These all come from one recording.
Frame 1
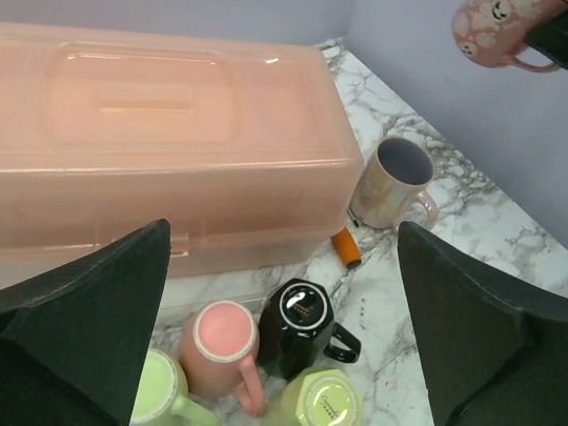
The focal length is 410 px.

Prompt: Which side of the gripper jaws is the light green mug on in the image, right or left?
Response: left

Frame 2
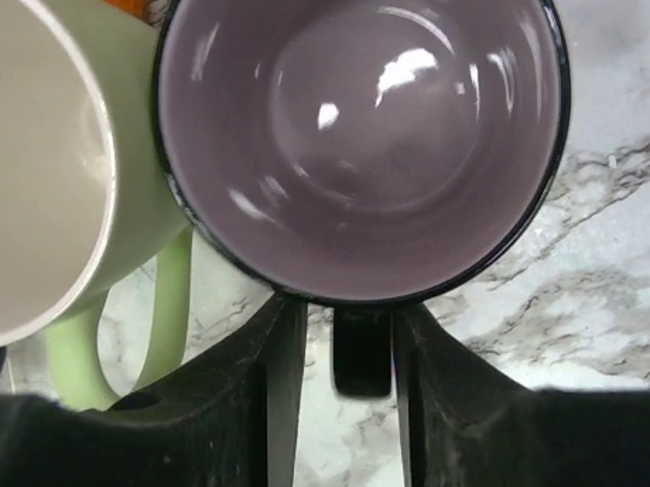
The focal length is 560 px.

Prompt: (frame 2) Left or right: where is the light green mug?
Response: left

